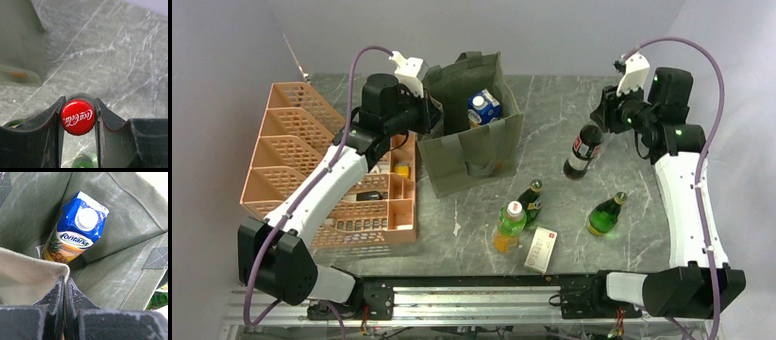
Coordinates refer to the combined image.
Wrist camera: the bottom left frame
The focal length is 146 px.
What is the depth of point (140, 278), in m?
0.19
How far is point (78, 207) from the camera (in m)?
0.22
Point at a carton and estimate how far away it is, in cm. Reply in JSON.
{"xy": [76, 228], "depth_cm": 21.2}
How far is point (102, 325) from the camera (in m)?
0.03
